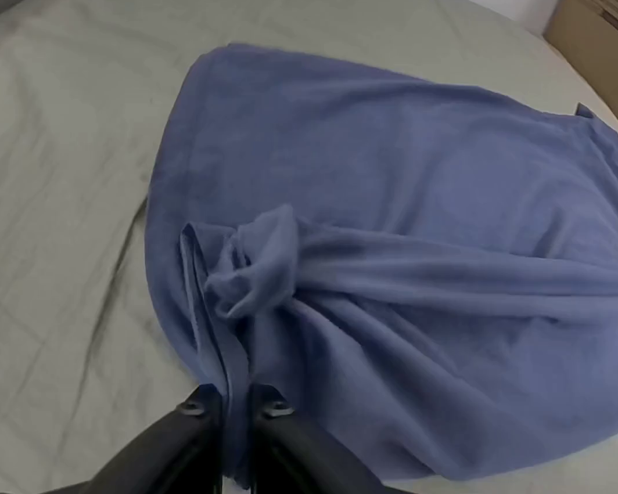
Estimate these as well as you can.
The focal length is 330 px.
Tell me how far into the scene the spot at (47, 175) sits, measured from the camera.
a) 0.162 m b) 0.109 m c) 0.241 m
a
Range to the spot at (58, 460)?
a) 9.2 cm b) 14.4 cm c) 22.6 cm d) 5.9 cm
a
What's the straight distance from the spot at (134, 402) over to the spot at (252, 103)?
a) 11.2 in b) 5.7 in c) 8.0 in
c
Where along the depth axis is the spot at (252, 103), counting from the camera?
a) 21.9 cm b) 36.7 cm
a
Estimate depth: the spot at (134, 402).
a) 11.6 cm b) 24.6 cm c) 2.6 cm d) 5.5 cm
a
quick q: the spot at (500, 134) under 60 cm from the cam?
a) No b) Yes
b
